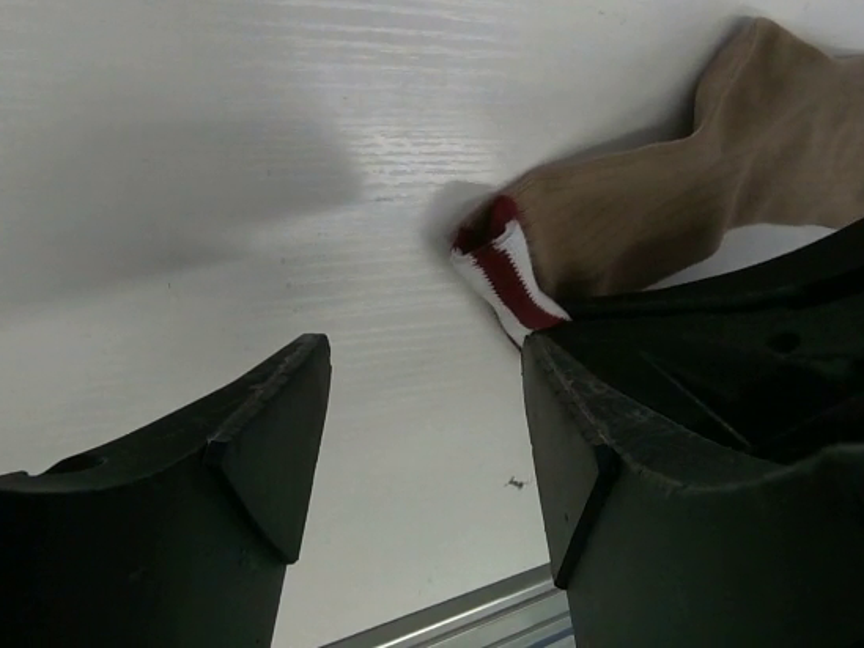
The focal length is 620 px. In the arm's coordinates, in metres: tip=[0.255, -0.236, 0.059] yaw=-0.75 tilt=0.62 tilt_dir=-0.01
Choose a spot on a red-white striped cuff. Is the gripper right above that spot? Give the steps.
Red-white striped cuff: at (491, 261)
Going straight down, the gripper lands at: (352, 263)
Error right in the image ~ 0.043 m
Error up in the image ~ -0.005 m
Image right, in the arm's axes = (cos(yaw), sin(yaw)) = (cos(-0.75), sin(-0.75)) = (0.732, -0.682)
Image up, in the arm's axes = (-sin(yaw), cos(yaw)) = (0.682, 0.732)
Move = error right * image right + error up * image up = 0.043 * (0.732, -0.682) + (-0.005) * (0.682, 0.732) = (0.028, -0.033) m
Goal = tip + move = (0.255, -0.236) + (0.028, -0.033) = (0.283, -0.269) m
Length of the move = sqrt(0.028**2 + (-0.033)**2) = 0.043 m
Lined up (within 0.02 m)? 0.043 >= 0.02, so no
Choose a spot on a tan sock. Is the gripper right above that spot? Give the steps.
Tan sock: at (809, 137)
Going straight down, the gripper lands at: (352, 263)
Error right in the image ~ 0.192 m
Error up in the image ~ 0.017 m
Image right, in the arm's axes = (cos(yaw), sin(yaw)) = (cos(-0.75), sin(-0.75)) = (0.732, -0.682)
Image up, in the arm's axes = (-sin(yaw), cos(yaw)) = (0.682, 0.732)
Move = error right * image right + error up * image up = 0.192 * (0.732, -0.682) + 0.017 * (0.682, 0.732) = (0.152, -0.119) m
Goal = tip + move = (0.255, -0.236) + (0.152, -0.119) = (0.407, -0.355) m
Length of the move = sqrt(0.152**2 + (-0.119)**2) = 0.193 m
Lined up (within 0.02 m)? 0.193 >= 0.02, so no
